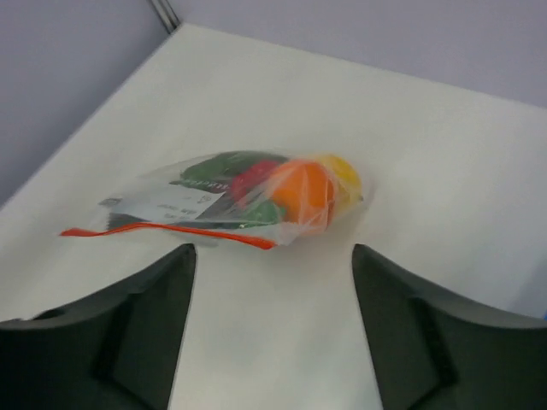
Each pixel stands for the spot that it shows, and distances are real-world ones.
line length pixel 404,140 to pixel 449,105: 8.5cm
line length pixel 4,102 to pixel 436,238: 76.0cm
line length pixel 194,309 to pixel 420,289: 38.6cm
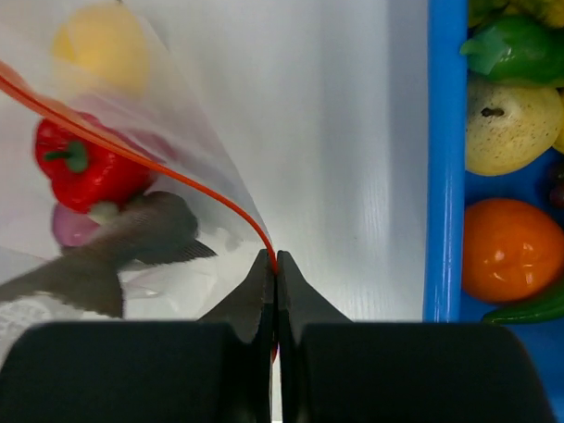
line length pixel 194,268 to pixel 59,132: 15.5cm
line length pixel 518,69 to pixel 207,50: 24.1cm
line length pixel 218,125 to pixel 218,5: 10.4cm
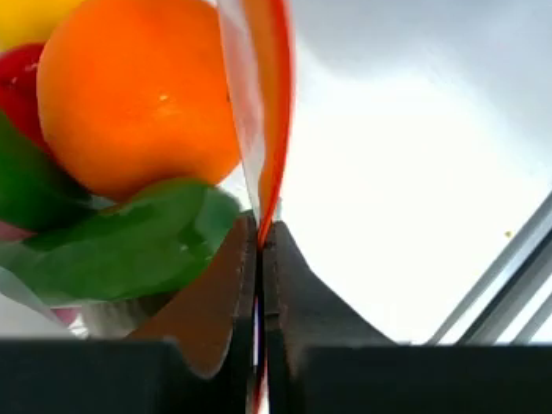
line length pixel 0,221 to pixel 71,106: 5.6cm
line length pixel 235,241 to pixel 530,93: 32.6cm
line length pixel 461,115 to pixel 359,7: 9.4cm
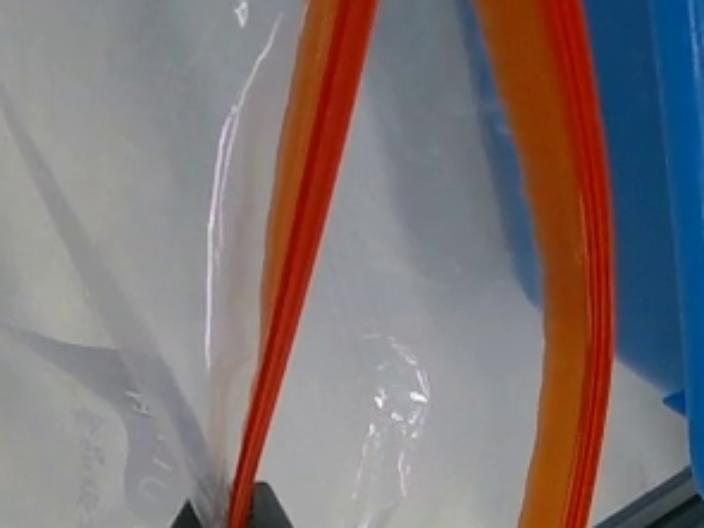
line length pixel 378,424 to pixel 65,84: 15.8cm
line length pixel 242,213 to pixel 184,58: 5.0cm
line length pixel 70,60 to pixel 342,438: 15.5cm
